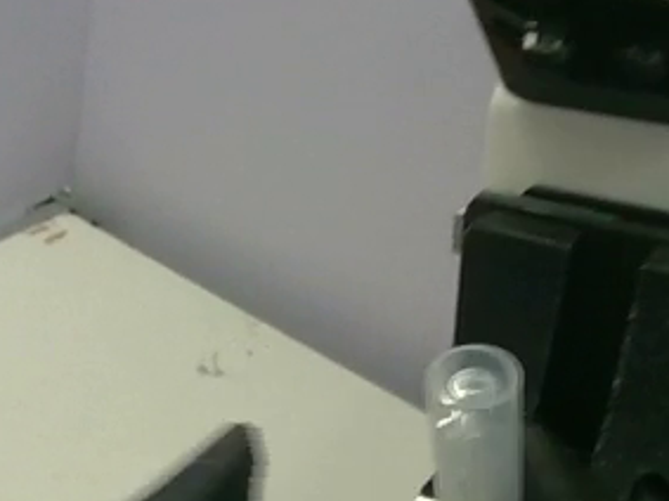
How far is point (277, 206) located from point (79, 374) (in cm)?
25.7

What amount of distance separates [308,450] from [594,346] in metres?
0.639

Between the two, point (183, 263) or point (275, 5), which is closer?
point (275, 5)

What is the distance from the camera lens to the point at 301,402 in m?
0.841

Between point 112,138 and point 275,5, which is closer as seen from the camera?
point 275,5

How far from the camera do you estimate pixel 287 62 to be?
34.50 inches

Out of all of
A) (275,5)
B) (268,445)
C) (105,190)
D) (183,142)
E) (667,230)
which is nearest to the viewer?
(667,230)

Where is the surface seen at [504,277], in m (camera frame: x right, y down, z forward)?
(0.032, 0.005, 0.170)

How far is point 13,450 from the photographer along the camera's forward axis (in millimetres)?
713

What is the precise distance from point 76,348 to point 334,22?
0.366m

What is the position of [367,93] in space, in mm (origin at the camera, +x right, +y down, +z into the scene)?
(31, -140, 844)

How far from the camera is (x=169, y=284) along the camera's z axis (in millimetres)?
944

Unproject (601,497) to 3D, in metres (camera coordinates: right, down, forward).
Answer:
(0.035, 0.032, 0.116)

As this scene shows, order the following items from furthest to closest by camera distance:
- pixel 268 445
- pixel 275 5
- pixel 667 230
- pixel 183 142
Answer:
pixel 183 142 > pixel 275 5 > pixel 268 445 > pixel 667 230

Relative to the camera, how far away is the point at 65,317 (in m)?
0.861

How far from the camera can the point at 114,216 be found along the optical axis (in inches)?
41.41

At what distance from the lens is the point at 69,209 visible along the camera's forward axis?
1.045 metres

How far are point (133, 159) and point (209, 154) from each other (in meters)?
0.102

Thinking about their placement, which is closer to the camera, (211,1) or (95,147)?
(211,1)

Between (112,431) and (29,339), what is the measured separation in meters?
0.129

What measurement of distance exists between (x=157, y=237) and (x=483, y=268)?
886 millimetres

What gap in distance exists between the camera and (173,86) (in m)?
0.952

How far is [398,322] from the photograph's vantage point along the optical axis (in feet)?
2.981
